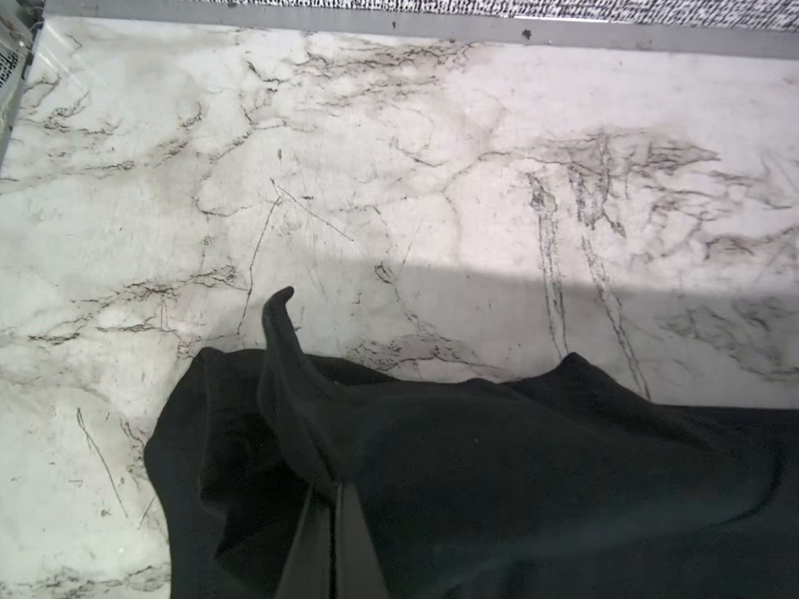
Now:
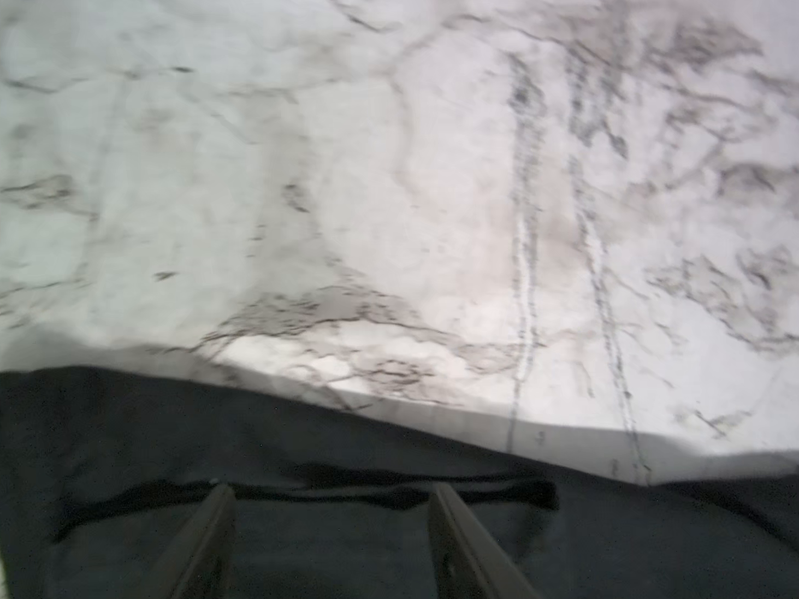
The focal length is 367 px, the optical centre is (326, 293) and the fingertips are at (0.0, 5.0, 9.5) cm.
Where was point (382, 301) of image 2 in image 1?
[449, 345]
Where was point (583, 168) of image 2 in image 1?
[592, 245]
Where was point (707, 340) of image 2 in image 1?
[722, 373]
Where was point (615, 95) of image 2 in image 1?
[609, 194]
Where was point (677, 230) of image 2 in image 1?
[677, 286]
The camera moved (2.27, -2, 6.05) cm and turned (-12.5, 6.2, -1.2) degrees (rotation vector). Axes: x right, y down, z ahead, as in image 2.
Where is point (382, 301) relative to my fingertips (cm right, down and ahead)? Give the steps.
In image 1: (449, 345)
Lens distortion: small, but non-square pixels can throw off triangulation
Depth ≈ 14.7 cm
Right of the camera = (x − centre x) × depth / focal length = (382 − 326) × 14.7 / 367 = 2.2 cm
Down from the camera = (y − centre y) × depth / focal length = (301 − 293) × 14.7 / 367 = 0.3 cm
From the fingertips = (right, down, depth) − fingertips = (2.2, 0.3, 14.7) − (0.0, 5.0, 9.5) = (2.2, -4.7, 5.2) cm
Is that point where the fingertips would close? no
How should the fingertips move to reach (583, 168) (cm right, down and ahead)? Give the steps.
In image 1: (592, 245)
Lens distortion: small
With the camera's turn undone = (592, 245) rotated by (12.5, -6.2, 1.2) degrees = (549, 171)
Parallax in x = 549 − 583 = -34 px
Pixels from centre = 549 − 326 = 223 px
Depth = (focal length × move right − pixels from centre × move ahead) / parallax = (367 × 2.27 − 223 × 6.05) / (-34) = (833.09 − 1349.15) / (-34) = -516.06 / (-34) = 15.2 cm
Right of the camera ≈ 10.6 cm
Down from the camera ≈ -4.8 cm
From the fingertips = (right, down, depth) − fingertips = (10.6, -4.8, 15.2) − (0.0, 5.0, 9.5) = (10.6, -9.8, 5.7) cm
Is that point where the fingertips would close? no
